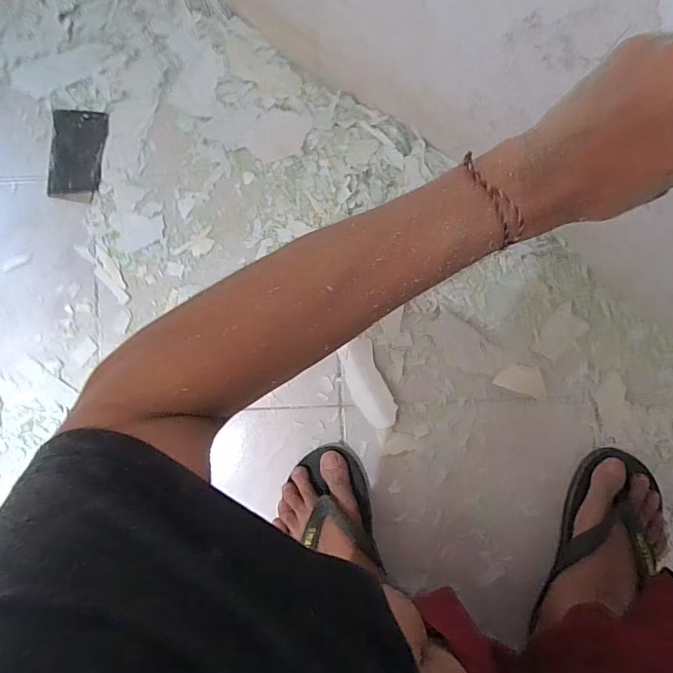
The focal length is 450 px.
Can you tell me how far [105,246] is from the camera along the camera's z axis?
22.46 inches

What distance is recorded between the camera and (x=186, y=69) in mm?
561

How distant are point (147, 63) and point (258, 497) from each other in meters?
0.548

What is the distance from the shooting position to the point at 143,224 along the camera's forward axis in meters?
0.567

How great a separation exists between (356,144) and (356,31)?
125 millimetres

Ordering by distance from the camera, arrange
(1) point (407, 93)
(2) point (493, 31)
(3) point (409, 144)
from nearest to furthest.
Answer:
1. (2) point (493, 31)
2. (1) point (407, 93)
3. (3) point (409, 144)

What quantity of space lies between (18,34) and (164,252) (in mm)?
329

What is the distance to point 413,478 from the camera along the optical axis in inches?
21.31

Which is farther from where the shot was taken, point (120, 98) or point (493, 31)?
point (120, 98)

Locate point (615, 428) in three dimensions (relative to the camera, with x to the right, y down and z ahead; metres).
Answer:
(0.330, 0.109, 0.533)

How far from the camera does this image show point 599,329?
541 mm

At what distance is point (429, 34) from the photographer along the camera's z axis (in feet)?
1.231

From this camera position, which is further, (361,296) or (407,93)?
(407,93)

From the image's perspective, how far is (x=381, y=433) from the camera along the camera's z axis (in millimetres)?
546

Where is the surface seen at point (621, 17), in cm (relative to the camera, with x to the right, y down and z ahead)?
(16.4, -18.4, 26.0)

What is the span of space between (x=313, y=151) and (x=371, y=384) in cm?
29.2

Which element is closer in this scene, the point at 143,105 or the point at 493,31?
the point at 493,31

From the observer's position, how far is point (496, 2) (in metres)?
0.305

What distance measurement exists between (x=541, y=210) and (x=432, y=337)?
320 mm

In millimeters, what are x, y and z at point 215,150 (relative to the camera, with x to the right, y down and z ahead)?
(-150, -231, 568)

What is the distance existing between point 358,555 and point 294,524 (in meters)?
0.079

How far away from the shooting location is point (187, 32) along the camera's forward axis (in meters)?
0.558

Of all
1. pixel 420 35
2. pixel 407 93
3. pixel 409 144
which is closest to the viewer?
pixel 420 35
